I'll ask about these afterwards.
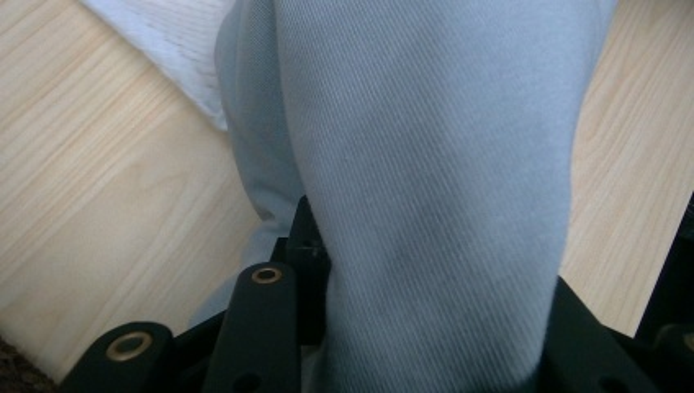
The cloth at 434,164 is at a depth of 64 mm.
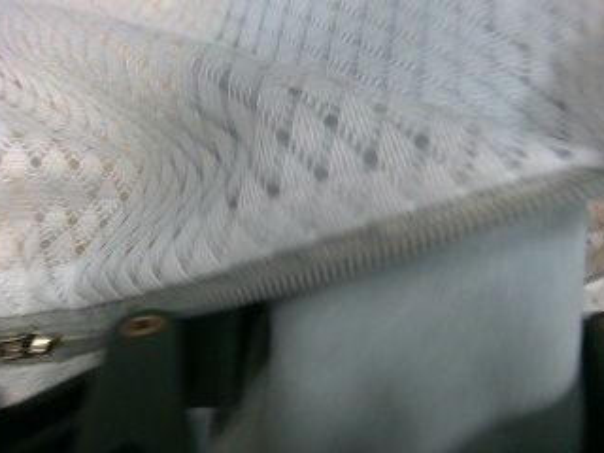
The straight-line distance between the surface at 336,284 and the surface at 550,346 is 34 mm.
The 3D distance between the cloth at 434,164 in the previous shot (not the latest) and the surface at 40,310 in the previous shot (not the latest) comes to 187 mm.
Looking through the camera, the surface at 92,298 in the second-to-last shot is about 160 mm away.
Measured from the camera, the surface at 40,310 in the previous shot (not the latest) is 157 mm away.
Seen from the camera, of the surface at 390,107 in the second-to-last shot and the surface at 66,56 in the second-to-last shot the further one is the surface at 66,56 in the second-to-last shot.
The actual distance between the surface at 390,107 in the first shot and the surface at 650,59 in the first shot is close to 252 mm.
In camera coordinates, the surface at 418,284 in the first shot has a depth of 64 mm.
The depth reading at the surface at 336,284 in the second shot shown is 71 mm.
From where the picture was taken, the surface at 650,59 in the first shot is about 224 mm away.
